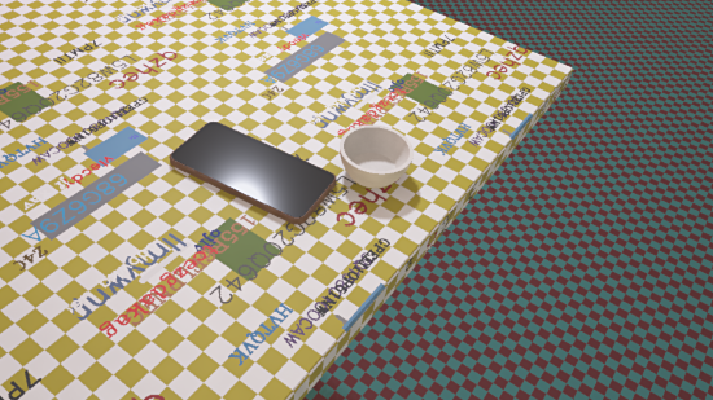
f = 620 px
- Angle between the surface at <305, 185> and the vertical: 90 deg
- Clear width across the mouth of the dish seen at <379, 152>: 0.06 m
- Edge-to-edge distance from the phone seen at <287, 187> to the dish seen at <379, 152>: 0.01 m
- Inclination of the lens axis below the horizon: 45 deg
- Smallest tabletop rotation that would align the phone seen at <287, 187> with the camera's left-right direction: 28 deg
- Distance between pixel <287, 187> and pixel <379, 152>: 0.10 m
